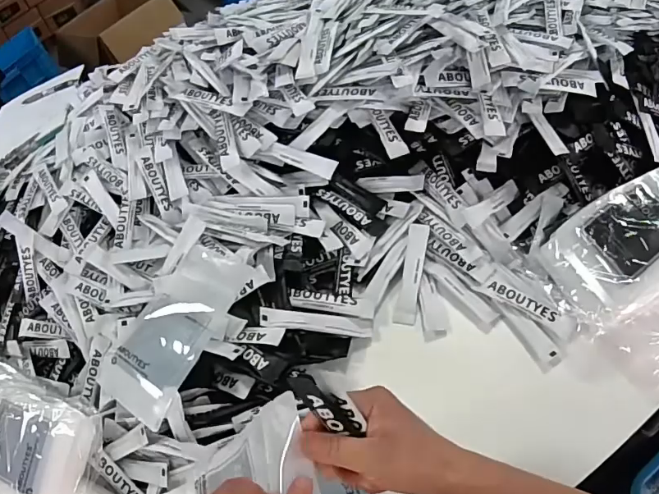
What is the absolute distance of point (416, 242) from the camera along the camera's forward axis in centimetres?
58.6

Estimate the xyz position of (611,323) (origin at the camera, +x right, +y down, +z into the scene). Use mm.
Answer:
(287, 69, 450)

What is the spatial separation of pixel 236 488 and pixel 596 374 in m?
0.377

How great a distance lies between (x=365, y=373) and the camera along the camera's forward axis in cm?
51.7

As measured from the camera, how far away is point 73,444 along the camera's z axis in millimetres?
434

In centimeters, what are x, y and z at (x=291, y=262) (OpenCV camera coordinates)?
(-4.3, 1.8, 57.3)

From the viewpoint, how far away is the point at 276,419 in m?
0.346

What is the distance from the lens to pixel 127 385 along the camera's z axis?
1.608ft

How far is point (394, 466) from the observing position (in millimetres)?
291

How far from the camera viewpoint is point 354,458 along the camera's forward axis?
297 millimetres

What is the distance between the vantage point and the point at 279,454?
1.100 feet

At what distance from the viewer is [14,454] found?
1.403ft

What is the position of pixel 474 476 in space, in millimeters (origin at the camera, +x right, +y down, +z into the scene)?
(100, 154, 307)
